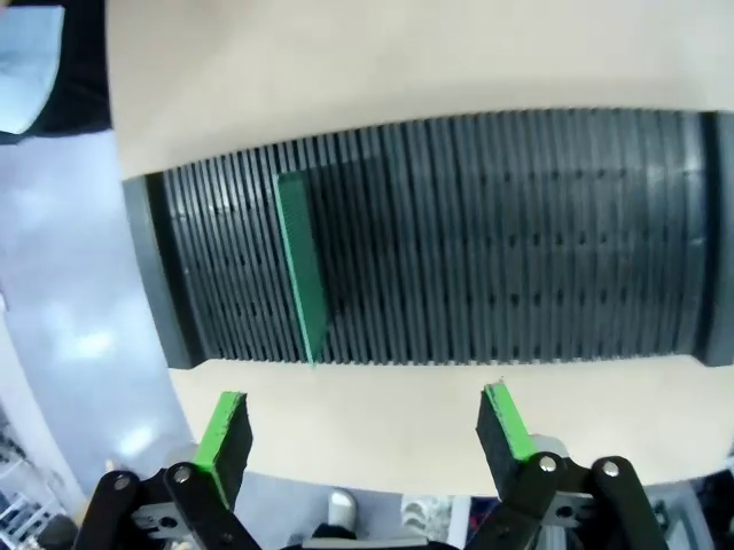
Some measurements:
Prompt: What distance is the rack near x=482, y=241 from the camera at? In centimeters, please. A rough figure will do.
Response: 27 centimeters

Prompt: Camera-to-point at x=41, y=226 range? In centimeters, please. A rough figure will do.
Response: 164 centimeters

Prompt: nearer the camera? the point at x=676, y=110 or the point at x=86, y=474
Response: the point at x=676, y=110

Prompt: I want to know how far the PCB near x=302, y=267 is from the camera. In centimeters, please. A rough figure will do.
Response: 27 centimeters

